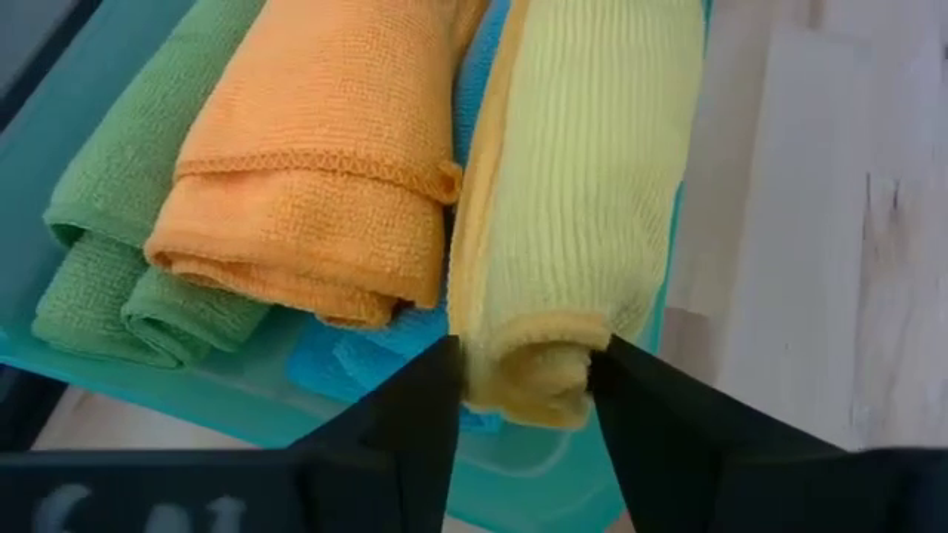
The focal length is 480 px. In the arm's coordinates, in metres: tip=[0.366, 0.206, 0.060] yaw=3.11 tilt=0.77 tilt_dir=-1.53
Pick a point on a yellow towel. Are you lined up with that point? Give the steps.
Yellow towel: at (571, 222)
Spot straight below the gripper: (522, 354)
Gap right in the image ≈ 0.011 m
Gap up in the image ≈ 0.023 m
Image right, in the arm's axes = (cos(yaw), sin(yaw)) = (cos(3.11), sin(3.11)) = (-1.000, 0.032)
Image up, in the arm's axes = (-sin(yaw), cos(yaw)) = (-0.032, -1.000)
Move = gap right · image right + gap up · image up = 0.011 · (-1.000, 0.032) + 0.023 · (-0.032, -1.000) = (-0.012, -0.023) m
Target = tip + move = (0.366, 0.206) + (-0.012, -0.023) = (0.354, 0.183) m
Length of the move = √((-0.012)² + (-0.023)²) = 0.026 m
Lined up (within 0.02 m)? 0.026 ≥ 0.02, so no
